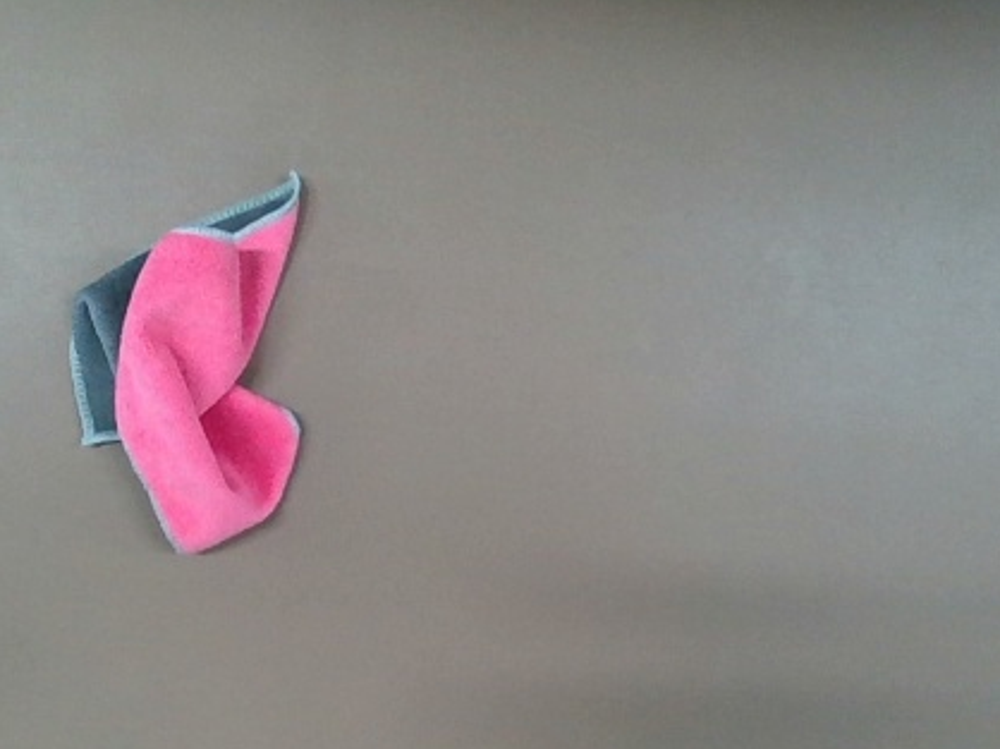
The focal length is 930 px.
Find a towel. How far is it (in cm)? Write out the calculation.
Position in the image: (168, 324)
Opposite edges: (182, 551), (185, 228)
Size in pixels = √((185 - 182)² + (551 - 228)²) = 323 px
Real size ≈ 18.9 cm
Distance = focal length × real size / size in pixels = 930 × 18.9 / 323 = 54.4 cm
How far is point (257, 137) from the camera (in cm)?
53.9
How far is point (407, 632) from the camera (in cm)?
58.5
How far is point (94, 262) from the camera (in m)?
0.55
